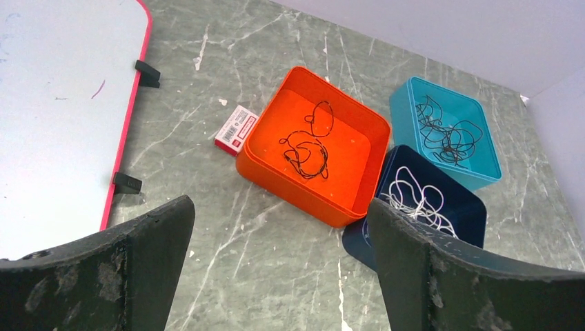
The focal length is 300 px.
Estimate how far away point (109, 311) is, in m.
0.08
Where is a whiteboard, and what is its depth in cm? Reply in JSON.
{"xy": [74, 41], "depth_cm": 30.8}
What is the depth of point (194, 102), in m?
0.42
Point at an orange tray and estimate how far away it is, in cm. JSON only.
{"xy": [354, 145], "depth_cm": 50.0}
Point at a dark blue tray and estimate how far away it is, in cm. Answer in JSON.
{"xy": [463, 207], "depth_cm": 49.1}
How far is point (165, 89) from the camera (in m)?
0.42
